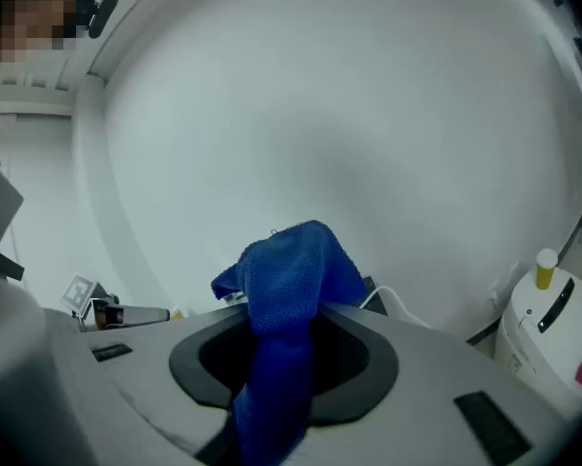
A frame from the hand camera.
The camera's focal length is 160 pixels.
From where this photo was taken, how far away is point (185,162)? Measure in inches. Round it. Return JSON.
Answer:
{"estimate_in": 24}
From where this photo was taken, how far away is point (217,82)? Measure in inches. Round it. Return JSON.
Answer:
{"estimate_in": 19}
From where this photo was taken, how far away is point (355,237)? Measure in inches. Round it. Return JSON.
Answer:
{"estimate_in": 21}
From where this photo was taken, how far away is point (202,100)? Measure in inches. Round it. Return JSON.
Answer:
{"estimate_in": 20}
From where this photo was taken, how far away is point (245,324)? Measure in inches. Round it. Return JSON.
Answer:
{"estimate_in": 3}
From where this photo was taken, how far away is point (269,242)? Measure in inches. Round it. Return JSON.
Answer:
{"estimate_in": 4}
